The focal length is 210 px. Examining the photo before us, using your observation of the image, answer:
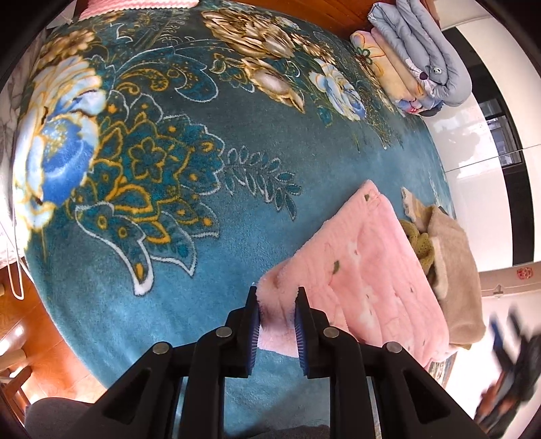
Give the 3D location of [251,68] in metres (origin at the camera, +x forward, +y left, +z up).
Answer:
(0.234, 0.033, 0.254)

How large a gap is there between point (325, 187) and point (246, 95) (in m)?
0.163

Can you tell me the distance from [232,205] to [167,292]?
0.095 m

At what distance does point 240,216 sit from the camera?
0.618ft

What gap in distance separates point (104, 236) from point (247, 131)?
0.178 meters

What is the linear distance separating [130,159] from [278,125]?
0.182 metres

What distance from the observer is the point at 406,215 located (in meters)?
0.419

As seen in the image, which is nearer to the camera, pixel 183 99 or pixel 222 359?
pixel 222 359

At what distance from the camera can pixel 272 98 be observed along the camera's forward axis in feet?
0.804

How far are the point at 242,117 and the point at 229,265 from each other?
169mm

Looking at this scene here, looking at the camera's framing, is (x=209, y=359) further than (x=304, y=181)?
No

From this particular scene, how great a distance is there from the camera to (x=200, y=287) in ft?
0.514

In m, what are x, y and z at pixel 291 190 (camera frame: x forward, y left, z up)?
(0.230, -0.021, 0.054)

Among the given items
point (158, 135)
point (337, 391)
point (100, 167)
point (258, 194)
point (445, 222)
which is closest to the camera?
point (337, 391)

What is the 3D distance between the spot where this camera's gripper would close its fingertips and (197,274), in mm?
67

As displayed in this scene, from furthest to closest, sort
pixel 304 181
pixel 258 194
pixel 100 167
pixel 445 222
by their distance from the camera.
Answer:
pixel 445 222, pixel 304 181, pixel 258 194, pixel 100 167

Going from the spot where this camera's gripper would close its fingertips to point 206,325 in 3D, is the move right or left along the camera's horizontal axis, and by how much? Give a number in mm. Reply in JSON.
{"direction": "left", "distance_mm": 54}

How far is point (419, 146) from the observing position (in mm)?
688

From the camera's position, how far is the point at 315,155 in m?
0.267

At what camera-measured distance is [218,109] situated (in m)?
0.194

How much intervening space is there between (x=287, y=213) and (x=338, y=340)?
0.163m

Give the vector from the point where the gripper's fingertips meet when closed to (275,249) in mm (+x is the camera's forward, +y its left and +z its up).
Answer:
(74, -3, 23)

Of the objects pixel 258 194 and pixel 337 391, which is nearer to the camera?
pixel 337 391

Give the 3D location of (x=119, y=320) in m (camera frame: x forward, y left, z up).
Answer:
(0.115, 0.116, -0.062)

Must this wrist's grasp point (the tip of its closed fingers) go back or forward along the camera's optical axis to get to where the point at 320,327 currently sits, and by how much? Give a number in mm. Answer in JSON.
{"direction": "back", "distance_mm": 47}

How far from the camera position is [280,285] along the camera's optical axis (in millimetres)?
128

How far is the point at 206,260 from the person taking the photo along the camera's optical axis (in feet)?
0.536
